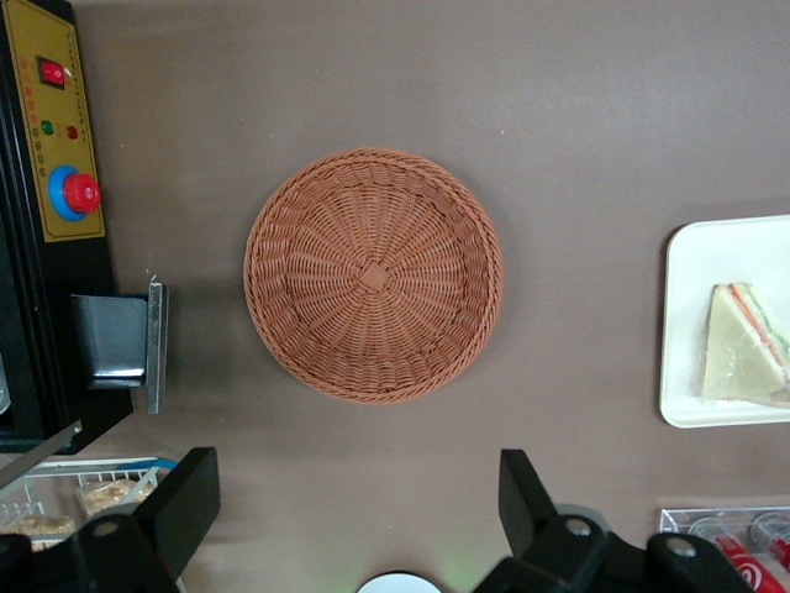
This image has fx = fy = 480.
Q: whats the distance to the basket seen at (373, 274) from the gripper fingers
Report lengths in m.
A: Approximately 0.427 m.
